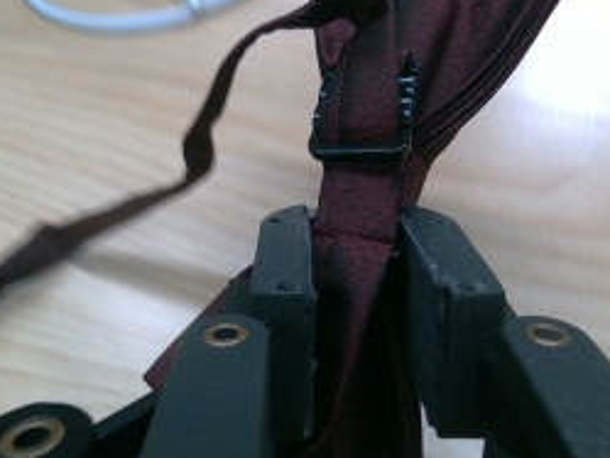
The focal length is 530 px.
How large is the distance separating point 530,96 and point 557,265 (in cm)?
7.1

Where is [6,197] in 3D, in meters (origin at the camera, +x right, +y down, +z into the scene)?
(-0.104, -0.011, 0.185)

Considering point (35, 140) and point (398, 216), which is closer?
point (398, 216)

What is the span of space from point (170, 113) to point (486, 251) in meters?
0.124

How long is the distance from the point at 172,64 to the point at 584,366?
19.7cm

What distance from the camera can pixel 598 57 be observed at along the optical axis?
20.3 cm

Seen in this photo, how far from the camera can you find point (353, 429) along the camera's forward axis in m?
0.091

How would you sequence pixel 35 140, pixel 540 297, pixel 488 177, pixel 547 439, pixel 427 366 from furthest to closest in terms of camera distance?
pixel 35 140, pixel 488 177, pixel 540 297, pixel 427 366, pixel 547 439

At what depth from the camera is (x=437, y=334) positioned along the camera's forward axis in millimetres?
75

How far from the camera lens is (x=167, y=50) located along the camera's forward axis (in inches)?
8.79

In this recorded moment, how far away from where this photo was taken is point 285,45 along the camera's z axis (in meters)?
0.220

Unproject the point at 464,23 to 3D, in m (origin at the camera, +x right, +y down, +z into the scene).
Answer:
(0.032, -0.041, 0.106)

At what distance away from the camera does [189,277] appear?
0.162 m

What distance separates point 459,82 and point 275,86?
0.112 metres

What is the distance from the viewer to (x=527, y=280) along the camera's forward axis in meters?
0.153

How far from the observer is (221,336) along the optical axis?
0.072 metres

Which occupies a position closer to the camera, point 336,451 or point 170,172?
point 336,451

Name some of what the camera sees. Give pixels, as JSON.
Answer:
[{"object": "bow tie", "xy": [461, 42]}]
